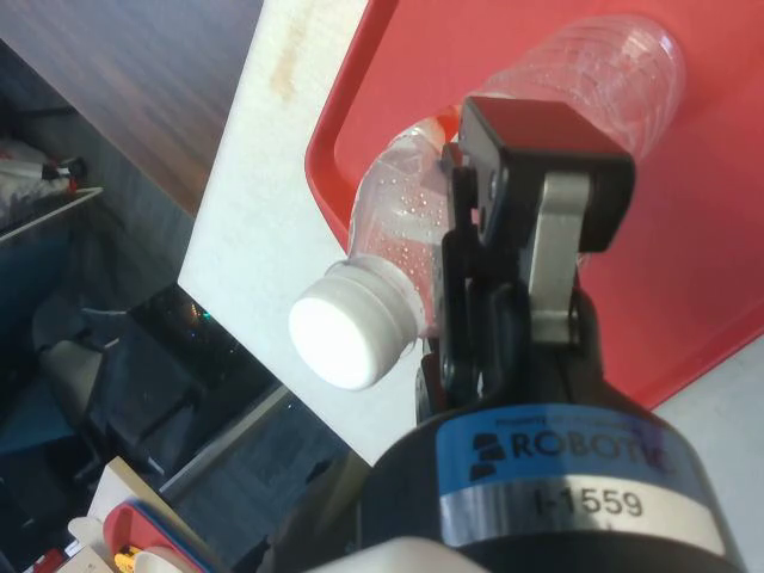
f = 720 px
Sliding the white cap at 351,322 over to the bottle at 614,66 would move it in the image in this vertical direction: up.
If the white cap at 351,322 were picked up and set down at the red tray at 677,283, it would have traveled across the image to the right.
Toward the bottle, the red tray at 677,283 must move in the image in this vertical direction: up.
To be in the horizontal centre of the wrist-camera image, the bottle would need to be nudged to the left.
